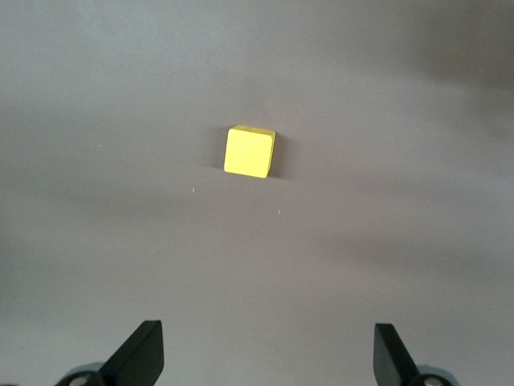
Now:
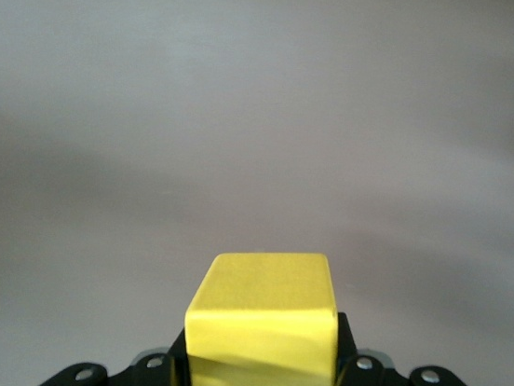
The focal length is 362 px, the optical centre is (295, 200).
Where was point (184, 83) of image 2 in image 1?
[92, 40]
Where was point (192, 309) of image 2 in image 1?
moved
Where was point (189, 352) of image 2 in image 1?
moved
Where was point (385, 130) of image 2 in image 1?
[282, 62]
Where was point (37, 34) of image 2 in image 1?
out of view
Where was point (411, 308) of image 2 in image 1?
[333, 226]
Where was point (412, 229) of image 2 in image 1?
[323, 153]
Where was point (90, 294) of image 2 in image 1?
[43, 254]
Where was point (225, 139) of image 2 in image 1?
[140, 90]
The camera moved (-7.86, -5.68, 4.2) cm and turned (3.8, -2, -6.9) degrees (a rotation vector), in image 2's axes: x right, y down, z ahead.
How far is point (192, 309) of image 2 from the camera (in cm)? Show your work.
Same point in image 1: it moved, so can't triangulate
Depth by eye: about 11.7 cm
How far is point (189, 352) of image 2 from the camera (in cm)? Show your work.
Same point in image 1: it moved, so can't triangulate
Depth by eye: about 11.9 cm
